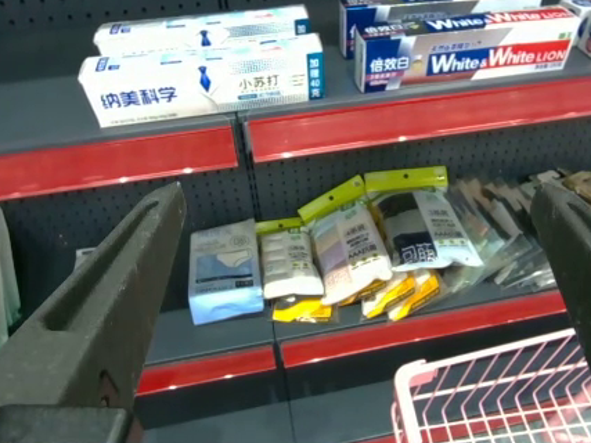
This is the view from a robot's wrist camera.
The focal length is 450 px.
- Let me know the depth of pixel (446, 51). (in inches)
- roughly 17.0 inches
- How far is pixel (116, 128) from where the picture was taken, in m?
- roughly 0.432 meters
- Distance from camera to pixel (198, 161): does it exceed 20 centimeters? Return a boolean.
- true
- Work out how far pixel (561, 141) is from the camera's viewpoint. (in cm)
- roughly 89.8 centimeters
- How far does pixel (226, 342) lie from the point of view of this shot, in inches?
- roughly 28.8 inches
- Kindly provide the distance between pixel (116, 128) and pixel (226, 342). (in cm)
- roughly 41.2 centimeters
